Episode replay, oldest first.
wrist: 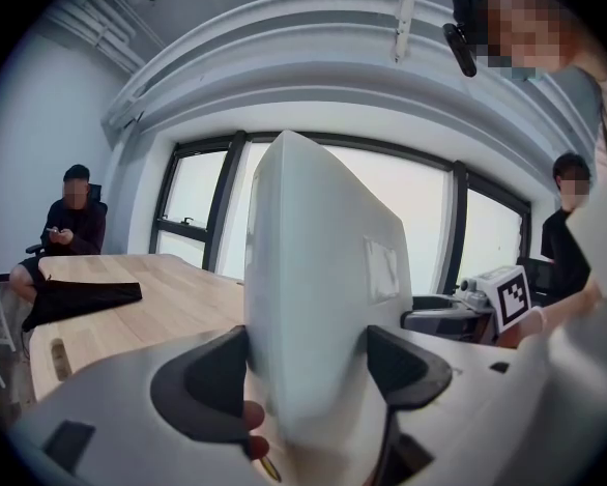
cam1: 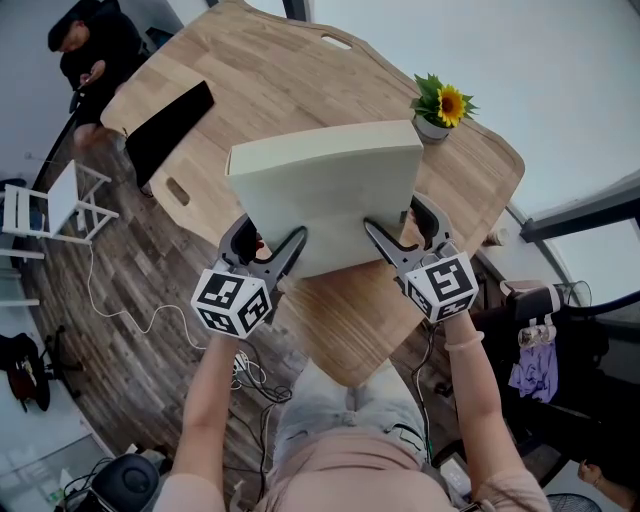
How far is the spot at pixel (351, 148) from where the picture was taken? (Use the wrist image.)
40.1 in
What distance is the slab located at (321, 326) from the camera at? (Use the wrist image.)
2.6 in
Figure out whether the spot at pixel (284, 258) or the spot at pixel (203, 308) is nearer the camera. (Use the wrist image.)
The spot at pixel (284, 258)
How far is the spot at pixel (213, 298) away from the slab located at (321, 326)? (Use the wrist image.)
21.9 in
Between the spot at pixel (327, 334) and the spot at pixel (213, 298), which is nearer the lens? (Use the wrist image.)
The spot at pixel (327, 334)
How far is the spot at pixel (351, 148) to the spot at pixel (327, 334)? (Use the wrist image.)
49.0 in
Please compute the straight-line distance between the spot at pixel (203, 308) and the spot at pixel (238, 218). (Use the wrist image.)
35.6 in
